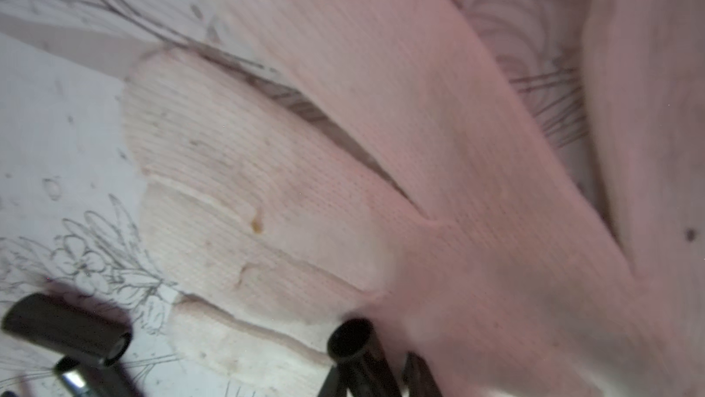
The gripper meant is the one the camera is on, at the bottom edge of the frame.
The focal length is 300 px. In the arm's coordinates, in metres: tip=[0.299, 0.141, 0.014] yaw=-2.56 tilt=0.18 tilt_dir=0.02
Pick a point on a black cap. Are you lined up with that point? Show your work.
Black cap: at (368, 391)
Spot straight below the gripper: (372, 378)
Error right in the picture ≈ 0.000 m
Error up in the picture ≈ 0.007 m (measured in the arm's xy plane; from this camera angle, the point appears below the landing spot)
Picture right, in the arm's axes = (cos(yaw), sin(yaw)) = (cos(-2.56), sin(-2.56)) = (-0.836, -0.549)
Picture up, in the arm's axes = (-sin(yaw), cos(yaw)) = (0.549, -0.836)
Move = error right × picture right + error up × picture up = 0.000 × (-0.836, -0.549) + 0.007 × (0.549, -0.836) = (0.004, -0.006) m
Target = tip + move = (0.299, 0.141) + (0.004, -0.006) = (0.303, 0.135) m
Distance to move = √(0.004² + (-0.006)²) = 0.007 m
Lined up (within 0.02 m)? 0.007 < 0.02, so yes
